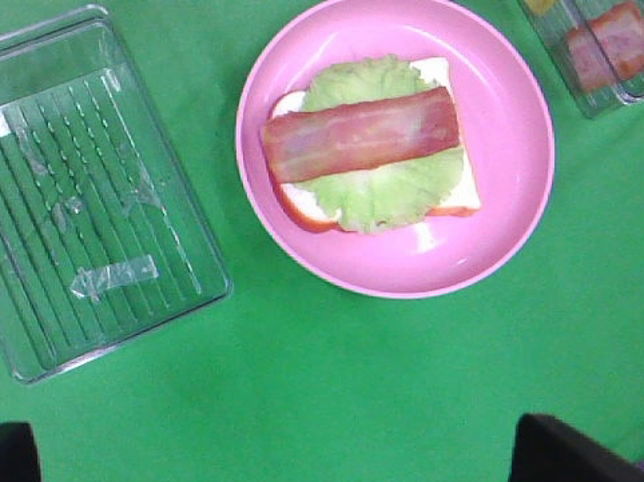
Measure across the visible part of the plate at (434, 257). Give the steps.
Physical span: about 20.9 cm
Edge pixels: (237, 148), (553, 148)
Apparent span = 553 - 237 = 316 px
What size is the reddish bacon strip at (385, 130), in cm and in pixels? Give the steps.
Physical span: about 12.7 cm
Edge pixels: (264, 152), (456, 118)
Apparent span = sqrt((456 - 264)^2 + (152 - 118)^2) = 195 px
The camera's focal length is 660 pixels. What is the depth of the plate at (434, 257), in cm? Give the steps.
Depth = focal length * physical span / apparent span = 660 * 20.9 / 316 = 43.7 cm
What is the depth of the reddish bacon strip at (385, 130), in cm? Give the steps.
Depth = focal length * physical span / apparent span = 660 * 12.7 / 195 = 43.0 cm
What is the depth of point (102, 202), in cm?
42.9
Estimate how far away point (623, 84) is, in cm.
43.3
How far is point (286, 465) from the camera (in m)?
0.42
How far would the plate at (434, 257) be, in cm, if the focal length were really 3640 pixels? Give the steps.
Depth = focal length * physical span / apparent span = 3640 * 20.9 / 316 = 240.7 cm
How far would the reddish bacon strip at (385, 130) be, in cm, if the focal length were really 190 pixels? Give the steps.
Depth = focal length * physical span / apparent span = 190 * 12.7 / 195 = 12.4 cm
